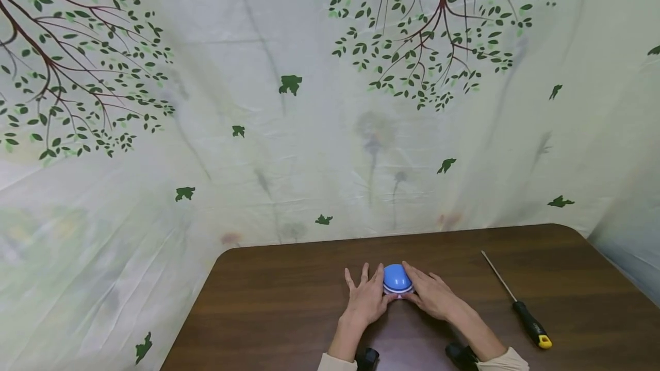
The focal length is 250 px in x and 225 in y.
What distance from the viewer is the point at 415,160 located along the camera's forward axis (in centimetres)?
54.1

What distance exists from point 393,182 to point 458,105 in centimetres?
22.3

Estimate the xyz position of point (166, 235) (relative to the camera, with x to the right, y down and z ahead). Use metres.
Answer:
(-0.395, 0.128, 0.564)

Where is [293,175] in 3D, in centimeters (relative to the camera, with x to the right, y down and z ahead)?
(-10.9, -2.5, 58.0)

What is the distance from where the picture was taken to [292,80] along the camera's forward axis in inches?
17.37

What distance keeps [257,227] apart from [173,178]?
0.812 feet

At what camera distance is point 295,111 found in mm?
482

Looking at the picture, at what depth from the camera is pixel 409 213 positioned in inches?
26.11

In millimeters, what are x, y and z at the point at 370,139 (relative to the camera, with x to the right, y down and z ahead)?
(66, -108, 522)

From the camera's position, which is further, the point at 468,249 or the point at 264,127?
the point at 468,249

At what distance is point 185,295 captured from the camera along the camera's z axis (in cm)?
60.6

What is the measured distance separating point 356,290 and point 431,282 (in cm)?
15.5

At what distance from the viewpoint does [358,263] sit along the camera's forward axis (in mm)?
669

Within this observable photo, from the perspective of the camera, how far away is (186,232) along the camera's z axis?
0.627 m

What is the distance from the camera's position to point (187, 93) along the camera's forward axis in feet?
1.508

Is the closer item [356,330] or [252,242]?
[356,330]

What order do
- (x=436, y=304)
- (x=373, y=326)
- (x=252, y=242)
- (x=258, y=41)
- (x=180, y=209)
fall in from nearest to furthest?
(x=258, y=41), (x=436, y=304), (x=373, y=326), (x=180, y=209), (x=252, y=242)

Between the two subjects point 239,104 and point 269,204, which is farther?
point 269,204

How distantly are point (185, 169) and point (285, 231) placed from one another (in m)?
0.312

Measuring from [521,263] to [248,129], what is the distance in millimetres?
704

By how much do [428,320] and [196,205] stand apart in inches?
24.55

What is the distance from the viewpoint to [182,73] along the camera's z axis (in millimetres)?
435

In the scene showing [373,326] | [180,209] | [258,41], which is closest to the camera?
[258,41]
